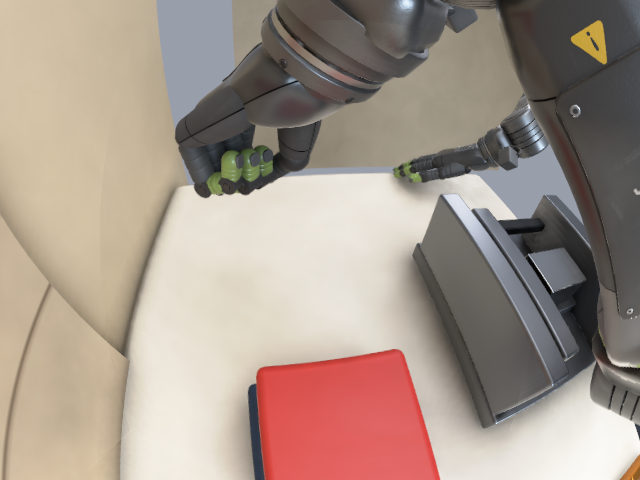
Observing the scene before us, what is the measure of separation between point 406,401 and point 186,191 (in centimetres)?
50.0

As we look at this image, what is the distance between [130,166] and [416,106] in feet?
7.250

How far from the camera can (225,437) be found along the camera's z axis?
215mm

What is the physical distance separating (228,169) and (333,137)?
83.76 inches

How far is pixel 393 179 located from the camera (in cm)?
54.8

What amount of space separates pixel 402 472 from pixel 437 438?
11.1cm

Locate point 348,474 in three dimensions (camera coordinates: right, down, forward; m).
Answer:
(0.019, 0.154, 0.138)

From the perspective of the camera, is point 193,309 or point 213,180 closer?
point 213,180

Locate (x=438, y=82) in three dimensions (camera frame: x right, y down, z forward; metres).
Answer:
(0.949, -1.261, 1.866)

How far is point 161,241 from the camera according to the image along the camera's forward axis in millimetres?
398

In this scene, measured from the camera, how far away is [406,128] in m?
2.145

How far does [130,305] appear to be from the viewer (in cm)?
31.0

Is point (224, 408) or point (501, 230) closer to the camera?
point (224, 408)

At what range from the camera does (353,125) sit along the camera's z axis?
2.076 metres

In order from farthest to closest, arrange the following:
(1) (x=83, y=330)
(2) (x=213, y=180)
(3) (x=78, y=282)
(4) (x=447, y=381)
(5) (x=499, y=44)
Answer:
1. (5) (x=499, y=44)
2. (4) (x=447, y=381)
3. (3) (x=78, y=282)
4. (1) (x=83, y=330)
5. (2) (x=213, y=180)

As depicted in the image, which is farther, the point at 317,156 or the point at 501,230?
the point at 317,156

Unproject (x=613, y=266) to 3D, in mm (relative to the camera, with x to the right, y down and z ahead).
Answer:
(104, 9, 60)

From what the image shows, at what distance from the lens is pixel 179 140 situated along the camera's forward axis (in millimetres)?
140

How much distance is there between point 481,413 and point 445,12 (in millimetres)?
333

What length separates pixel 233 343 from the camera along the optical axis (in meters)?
0.291

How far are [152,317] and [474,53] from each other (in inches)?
101.46

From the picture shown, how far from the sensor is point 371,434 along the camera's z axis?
0.522 ft

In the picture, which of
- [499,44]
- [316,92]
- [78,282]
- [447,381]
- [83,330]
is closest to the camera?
[316,92]
